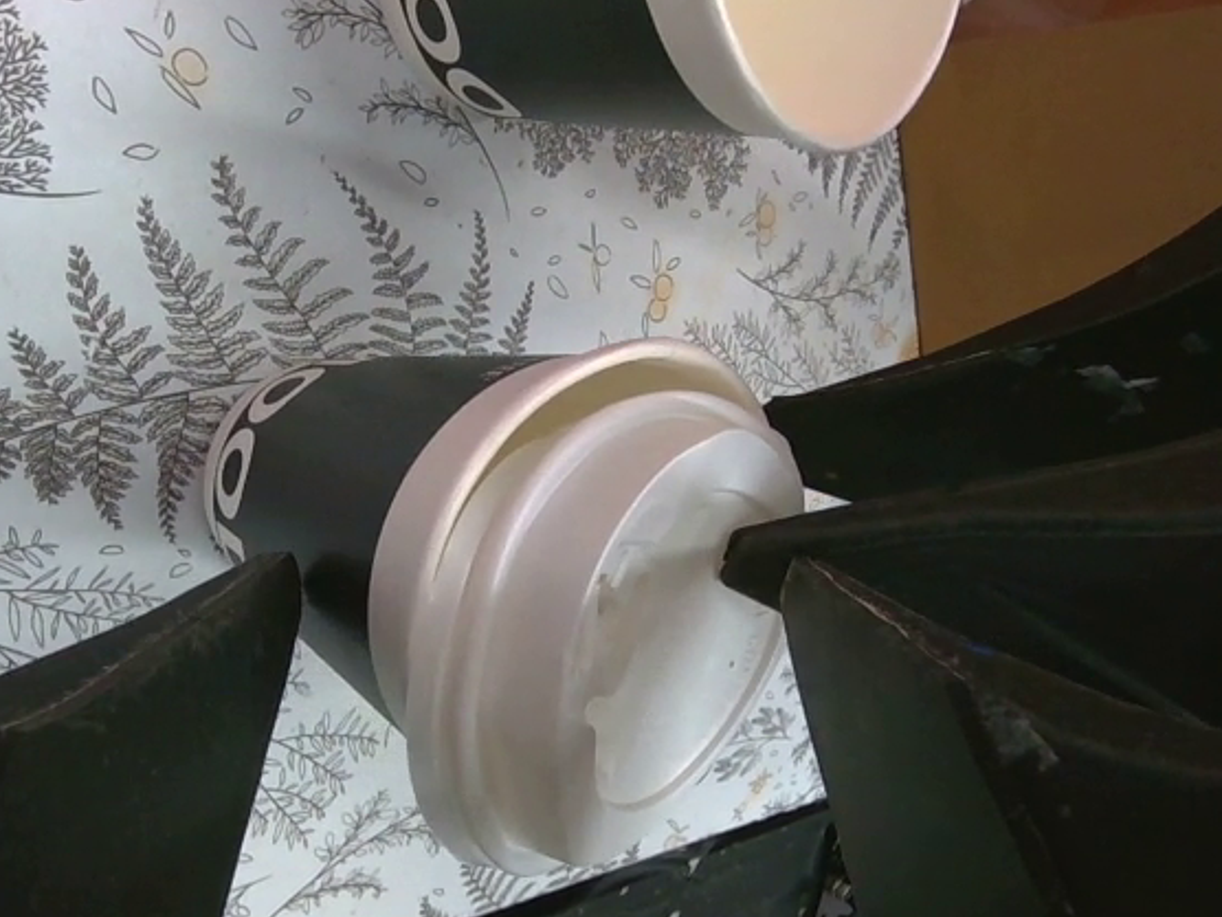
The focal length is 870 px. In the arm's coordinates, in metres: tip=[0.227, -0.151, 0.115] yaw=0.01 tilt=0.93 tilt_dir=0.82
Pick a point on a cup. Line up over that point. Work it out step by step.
Cup: pixel (809, 42)
Where the gripper would land: (542, 578)
Offset right in the image ~ 0.048 m
Offset up in the image ~ 0.091 m
Image right, in the arm's axes = (cos(yaw), sin(yaw)) = (cos(0.01), sin(0.01)) = (1.000, 0.010)
Image up, in the arm's axes = (-sin(yaw), cos(yaw)) = (-0.010, 1.000)
Move = offset right * image right + offset up * image up = 0.048 * (1.000, 0.010) + 0.091 * (-0.010, 1.000) = (0.047, 0.091) m
Target = tip + move = (0.227, -0.151) + (0.047, 0.091) = (0.274, -0.060) m
Length of the move = sqrt(0.047**2 + 0.091**2) = 0.102 m
Lined up already (within 0.02 m)? 0.102 >= 0.02, so no
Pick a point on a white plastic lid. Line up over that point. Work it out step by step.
White plastic lid: pixel (590, 665)
Where the gripper would land: (542, 578)
Offset right in the image ~ -0.011 m (as if seen from straight overhead; perspective puts the point's pixel right of the landing spot)
Offset up in the image ~ -0.004 m
Image right, in the arm's axes = (cos(yaw), sin(yaw)) = (cos(0.01), sin(0.01)) = (1.000, 0.010)
Image up, in the arm's axes = (-sin(yaw), cos(yaw)) = (-0.010, 1.000)
Move = offset right * image right + offset up * image up = -0.011 * (1.000, 0.010) + (-0.004) * (-0.010, 1.000) = (-0.011, -0.004) m
Target = tip + move = (0.227, -0.151) + (-0.011, -0.004) = (0.216, -0.155) m
Length of the move = sqrt((-0.011)**2 + (-0.004)**2) = 0.012 m
Lined up already (within 0.02 m)? 0.012 < 0.02, so yes
